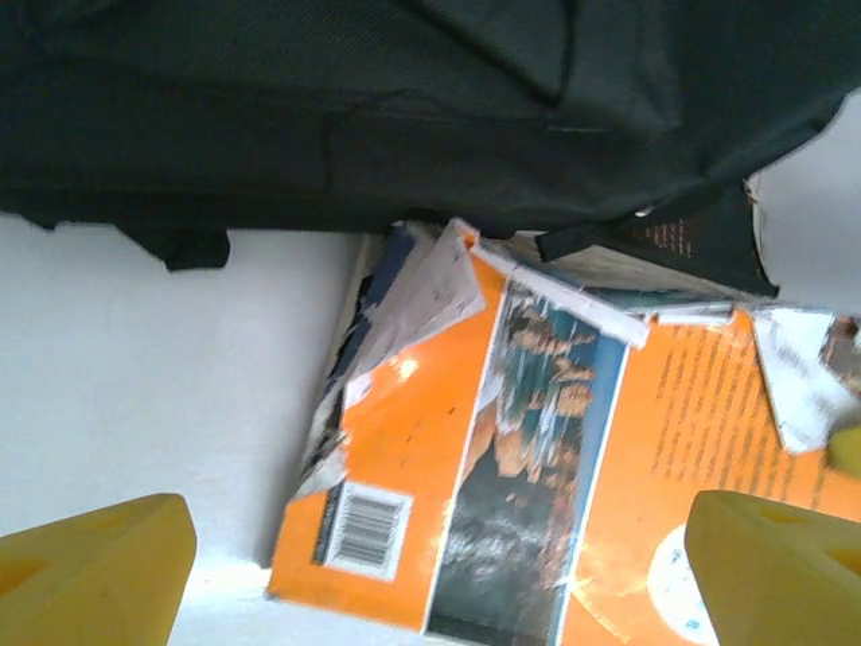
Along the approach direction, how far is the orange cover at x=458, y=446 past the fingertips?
roughly 90mm

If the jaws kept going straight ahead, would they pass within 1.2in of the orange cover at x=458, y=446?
no

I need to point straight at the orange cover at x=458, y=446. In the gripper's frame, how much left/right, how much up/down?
8mm right / 56mm down

